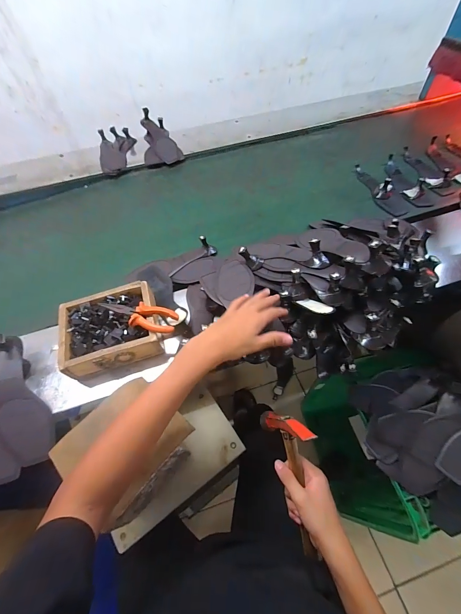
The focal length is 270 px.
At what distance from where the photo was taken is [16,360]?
50.7 centimetres

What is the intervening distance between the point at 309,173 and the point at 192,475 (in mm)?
936

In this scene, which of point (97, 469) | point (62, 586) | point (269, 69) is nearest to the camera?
point (62, 586)

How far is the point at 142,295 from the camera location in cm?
55.7

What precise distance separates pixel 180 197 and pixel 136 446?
0.724 m

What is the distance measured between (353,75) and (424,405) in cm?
209.4

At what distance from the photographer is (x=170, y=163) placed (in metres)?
0.956

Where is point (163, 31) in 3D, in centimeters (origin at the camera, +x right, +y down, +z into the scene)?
(-33.7, -138.3, 135.6)

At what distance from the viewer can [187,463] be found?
0.536 meters

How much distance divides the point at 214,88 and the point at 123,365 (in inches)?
71.08

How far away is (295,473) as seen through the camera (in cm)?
42.8

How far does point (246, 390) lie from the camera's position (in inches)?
52.00

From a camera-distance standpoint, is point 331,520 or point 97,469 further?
point 331,520

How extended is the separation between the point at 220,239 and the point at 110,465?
0.571 meters

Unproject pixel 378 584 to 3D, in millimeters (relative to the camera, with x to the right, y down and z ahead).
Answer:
(520, 981, 951)

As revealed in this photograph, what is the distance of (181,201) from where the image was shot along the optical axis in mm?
833

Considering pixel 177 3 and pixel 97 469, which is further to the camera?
pixel 177 3

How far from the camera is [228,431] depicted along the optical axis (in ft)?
1.878

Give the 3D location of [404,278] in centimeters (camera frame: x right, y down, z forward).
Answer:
(38.0, -6.3, 58.8)

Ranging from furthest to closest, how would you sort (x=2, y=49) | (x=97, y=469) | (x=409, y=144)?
(x=2, y=49), (x=409, y=144), (x=97, y=469)

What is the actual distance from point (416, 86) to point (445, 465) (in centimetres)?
139.3

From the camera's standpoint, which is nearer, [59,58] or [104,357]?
[104,357]

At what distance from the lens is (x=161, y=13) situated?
51.35 inches
